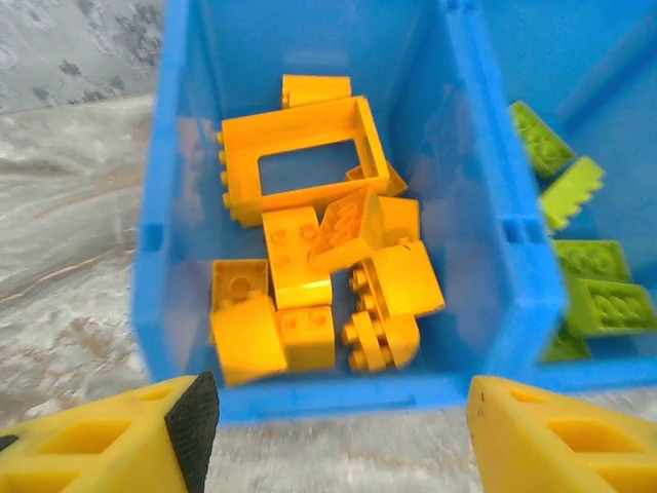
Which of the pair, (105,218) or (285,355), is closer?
(285,355)

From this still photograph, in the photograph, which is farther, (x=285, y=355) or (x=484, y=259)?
(x=285, y=355)

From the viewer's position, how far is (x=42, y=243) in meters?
0.253

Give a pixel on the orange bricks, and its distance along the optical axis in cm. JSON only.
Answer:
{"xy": [308, 257], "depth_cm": 22.1}

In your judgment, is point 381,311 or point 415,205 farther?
point 415,205

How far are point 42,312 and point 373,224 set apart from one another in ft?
0.664

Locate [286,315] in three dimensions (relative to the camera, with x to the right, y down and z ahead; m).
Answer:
(-0.025, 0.038, 0.221)

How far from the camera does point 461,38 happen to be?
0.676 feet

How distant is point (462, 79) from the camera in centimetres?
19.6

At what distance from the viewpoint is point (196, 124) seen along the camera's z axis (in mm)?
205

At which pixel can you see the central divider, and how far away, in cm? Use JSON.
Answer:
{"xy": [484, 205], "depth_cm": 17.7}

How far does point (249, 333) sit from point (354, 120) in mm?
158

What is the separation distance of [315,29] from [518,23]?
0.431ft

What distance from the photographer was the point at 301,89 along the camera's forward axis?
27.5cm

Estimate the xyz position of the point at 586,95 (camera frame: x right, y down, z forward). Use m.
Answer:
(0.197, -0.118, 0.310)

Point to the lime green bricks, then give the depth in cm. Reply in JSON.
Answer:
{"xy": [601, 302], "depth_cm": 24.4}

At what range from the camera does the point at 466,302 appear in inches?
7.72

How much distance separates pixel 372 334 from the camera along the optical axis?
0.219 m

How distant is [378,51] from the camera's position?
0.268m

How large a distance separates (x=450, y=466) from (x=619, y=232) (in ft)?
0.656
